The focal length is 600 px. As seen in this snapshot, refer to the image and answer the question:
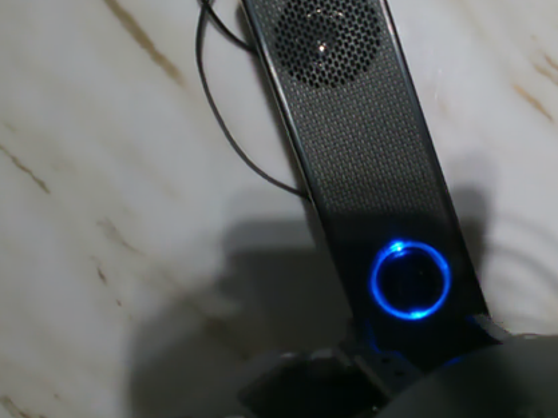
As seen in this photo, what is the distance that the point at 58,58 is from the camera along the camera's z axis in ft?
1.099

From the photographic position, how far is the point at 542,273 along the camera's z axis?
0.329 metres

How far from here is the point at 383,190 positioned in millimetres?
270

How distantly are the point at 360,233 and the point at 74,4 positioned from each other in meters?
0.187

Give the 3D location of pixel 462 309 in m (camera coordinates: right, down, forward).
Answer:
(0.078, 0.043, 0.277)

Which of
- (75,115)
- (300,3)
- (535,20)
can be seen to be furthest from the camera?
(75,115)

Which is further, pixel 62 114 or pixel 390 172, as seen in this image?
pixel 62 114

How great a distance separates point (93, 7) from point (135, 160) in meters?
0.079

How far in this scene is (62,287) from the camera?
348 mm

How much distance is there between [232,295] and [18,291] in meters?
0.112

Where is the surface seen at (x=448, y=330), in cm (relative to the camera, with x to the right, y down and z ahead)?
(7.3, 5.3, 27.8)

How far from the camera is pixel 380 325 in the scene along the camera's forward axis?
10.93 inches

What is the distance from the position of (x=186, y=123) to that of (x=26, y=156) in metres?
0.084

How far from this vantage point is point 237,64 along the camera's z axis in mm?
329

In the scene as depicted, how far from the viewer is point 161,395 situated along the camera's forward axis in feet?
1.154

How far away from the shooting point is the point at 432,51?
1.051ft

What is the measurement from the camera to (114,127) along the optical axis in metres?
0.337

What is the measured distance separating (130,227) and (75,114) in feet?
0.211

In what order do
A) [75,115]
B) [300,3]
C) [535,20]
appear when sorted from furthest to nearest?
1. [75,115]
2. [535,20]
3. [300,3]

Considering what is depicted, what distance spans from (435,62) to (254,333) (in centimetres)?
16.9

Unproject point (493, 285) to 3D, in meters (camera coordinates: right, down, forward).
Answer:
(0.110, 0.040, 0.331)

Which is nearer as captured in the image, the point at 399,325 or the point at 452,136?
the point at 399,325

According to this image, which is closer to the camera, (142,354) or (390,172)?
(390,172)
